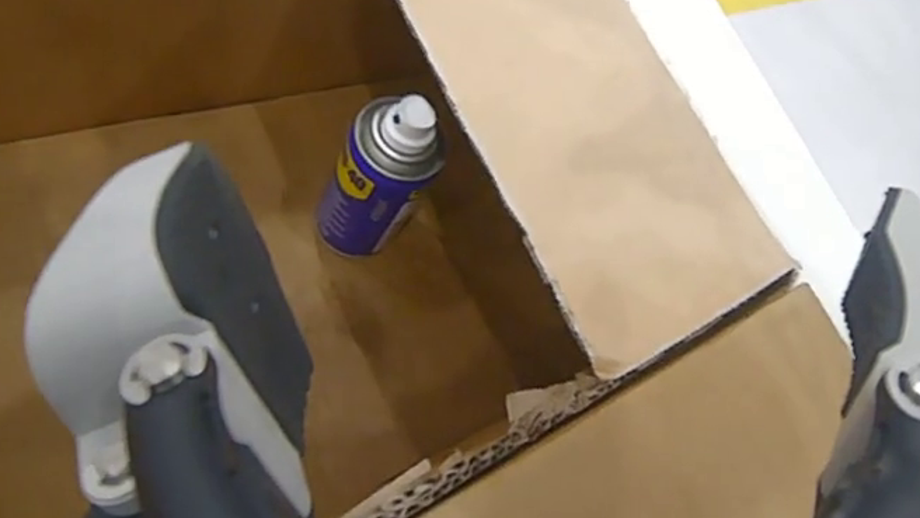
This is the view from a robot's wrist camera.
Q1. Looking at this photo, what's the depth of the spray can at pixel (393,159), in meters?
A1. 0.292 meters.

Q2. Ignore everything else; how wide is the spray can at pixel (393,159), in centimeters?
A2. 3.9 centimeters.

